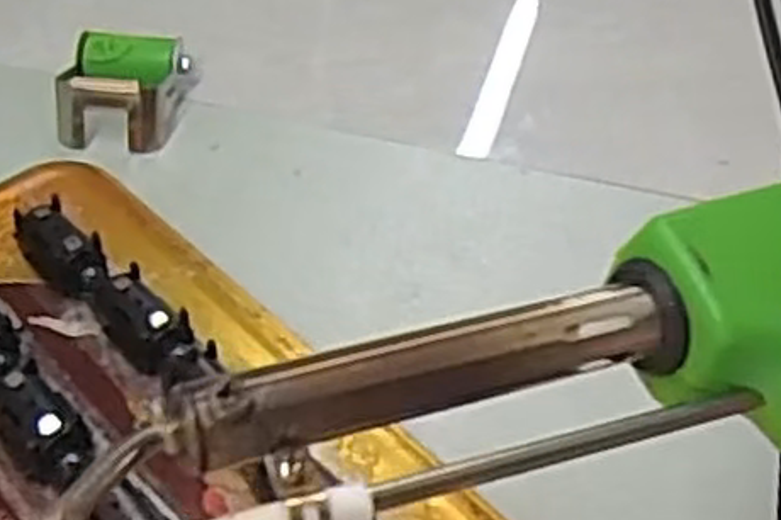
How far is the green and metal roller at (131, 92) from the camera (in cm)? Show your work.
Edge pixels: (55, 83), (198, 83)
True span ≈ 5.0 cm
Span in the image = 198 - 55 = 143 px
Focal length ≈ 1160 px
Distance = focal length × true span / span in the image = 1160 × 5.0 / 143 = 40.6 cm
